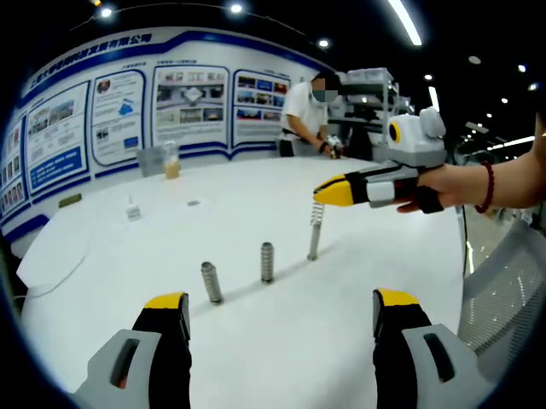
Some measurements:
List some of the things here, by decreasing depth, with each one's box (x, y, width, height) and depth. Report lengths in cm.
1. clear plastic bottle: [164, 141, 16, 38], 70.0 cm
2. small white bottle: [126, 195, 15, 27], 33.5 cm
3. metal bolt: [307, 223, 15, 38], 26.3 cm

